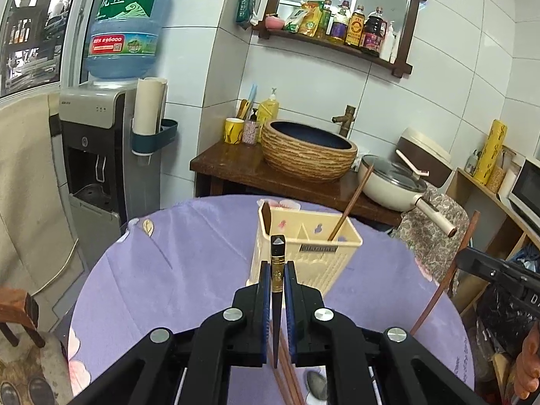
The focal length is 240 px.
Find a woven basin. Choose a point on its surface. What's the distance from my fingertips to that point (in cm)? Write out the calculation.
Where the fingertips would meet: at (275, 269), depth: about 13.1 cm
Woven basin: at (309, 152), depth: about 75.3 cm
Forward = object depth - fingertip depth = 75.3 - 13.1 = 62.2 cm
Right of the fingertips: about 10.9 cm
Down from the fingertips: about -21.0 cm
Total distance = sqrt(forward^2 + right^2 + down^2) = sqrt(62.2^2 + 10.9^2 + (-21.0)^2) = 66.5 cm
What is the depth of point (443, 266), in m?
0.815
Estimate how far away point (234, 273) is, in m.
0.410
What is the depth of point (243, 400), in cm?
22.5
